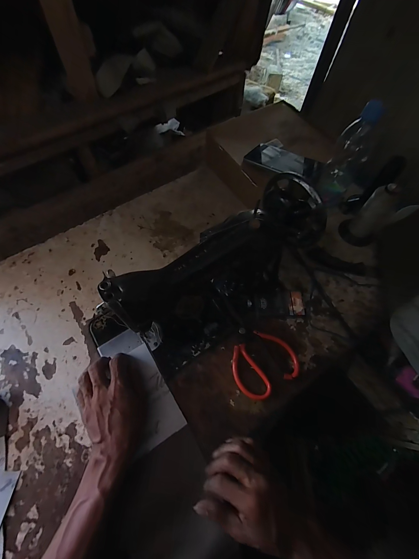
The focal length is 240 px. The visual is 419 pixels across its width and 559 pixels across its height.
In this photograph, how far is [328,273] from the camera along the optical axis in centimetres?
50.8

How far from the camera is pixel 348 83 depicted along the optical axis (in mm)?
648

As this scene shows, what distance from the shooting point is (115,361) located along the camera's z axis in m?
0.383

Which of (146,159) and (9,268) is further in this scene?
(146,159)

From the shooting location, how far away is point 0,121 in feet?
1.737

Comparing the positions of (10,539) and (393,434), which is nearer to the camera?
(10,539)

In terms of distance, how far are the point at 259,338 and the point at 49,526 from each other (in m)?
0.410

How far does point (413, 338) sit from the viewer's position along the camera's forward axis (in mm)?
451

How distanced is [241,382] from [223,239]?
10.01 inches

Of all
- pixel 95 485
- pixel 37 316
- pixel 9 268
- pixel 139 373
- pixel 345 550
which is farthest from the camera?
pixel 345 550

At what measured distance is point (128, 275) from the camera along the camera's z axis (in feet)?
1.058

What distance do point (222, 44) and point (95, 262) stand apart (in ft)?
2.126

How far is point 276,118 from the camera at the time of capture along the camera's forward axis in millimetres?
618

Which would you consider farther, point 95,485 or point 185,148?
point 185,148

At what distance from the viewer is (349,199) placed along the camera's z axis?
0.603 m

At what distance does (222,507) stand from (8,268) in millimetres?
605

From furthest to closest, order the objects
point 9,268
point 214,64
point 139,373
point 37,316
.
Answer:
point 214,64, point 9,268, point 37,316, point 139,373

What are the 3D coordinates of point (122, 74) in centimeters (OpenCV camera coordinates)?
(-20.3, -47.7, 55.2)

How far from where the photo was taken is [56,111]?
557 millimetres

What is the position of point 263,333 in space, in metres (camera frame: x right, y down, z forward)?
(0.103, 0.102, 0.448)

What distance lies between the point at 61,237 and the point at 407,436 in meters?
0.843

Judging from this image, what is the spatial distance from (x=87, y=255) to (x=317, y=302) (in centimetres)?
51.2

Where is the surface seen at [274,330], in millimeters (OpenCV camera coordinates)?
(123, 96, 446)
